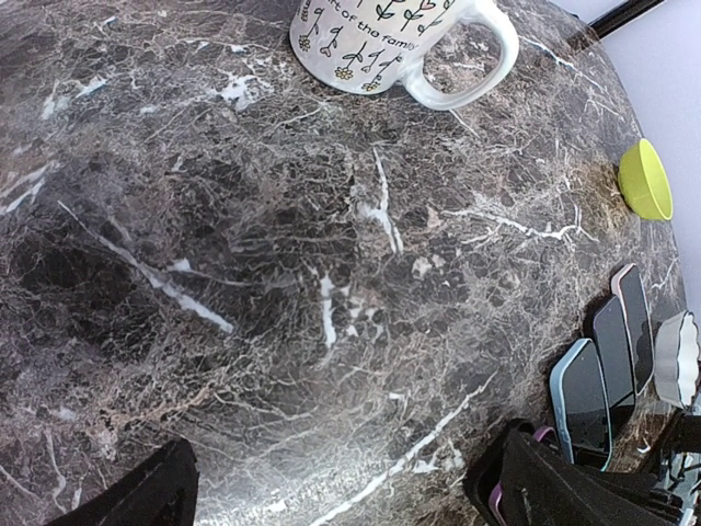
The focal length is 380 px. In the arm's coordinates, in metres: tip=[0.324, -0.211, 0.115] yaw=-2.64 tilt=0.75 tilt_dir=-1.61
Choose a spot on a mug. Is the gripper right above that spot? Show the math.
Mug: pixel (362, 46)
Going straight down, the gripper lands at: (264, 407)
Offset right in the picture ≈ 0.035 m
Offset up in the picture ≈ 0.192 m
Picture right, in the arm's axes = (cos(yaw), sin(yaw)) = (cos(-2.64), sin(-2.64)) = (-0.877, -0.481)
Picture up, in the arm's axes = (-sin(yaw), cos(yaw)) = (0.481, -0.877)
Move = offset right × picture right + offset up × picture up = 0.035 × (-0.877, -0.481) + 0.192 × (0.481, -0.877) = (0.062, -0.185) m
Goal = tip + move = (0.324, -0.211) + (0.062, -0.185) = (0.386, -0.396) m
Distance to move = √(0.062² + (-0.185)²) = 0.195 m
Lined up (within 0.02 m)? 0.195 ≥ 0.02, so no
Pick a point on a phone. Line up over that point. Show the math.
Phone: pixel (627, 284)
Going straight down, the gripper lands at: (264, 407)
Offset right in the picture ≈ 0.387 m
Offset up in the picture ≈ 0.076 m
Picture right, in the arm's axes = (cos(yaw), sin(yaw)) = (cos(-2.64), sin(-2.64)) = (-0.877, -0.481)
Picture up, in the arm's axes = (-sin(yaw), cos(yaw)) = (0.481, -0.877)
Move = offset right × picture right + offset up × picture up = 0.387 × (-0.877, -0.481) + 0.076 × (0.481, -0.877) = (-0.303, -0.253) m
Goal = tip + move = (0.324, -0.211) + (-0.303, -0.253) = (0.021, -0.464) m
Distance to move = √((-0.303)² + (-0.253)²) = 0.395 m
Lined up to begin with (within 0.02 m)? 0.395 ≥ 0.02, so no
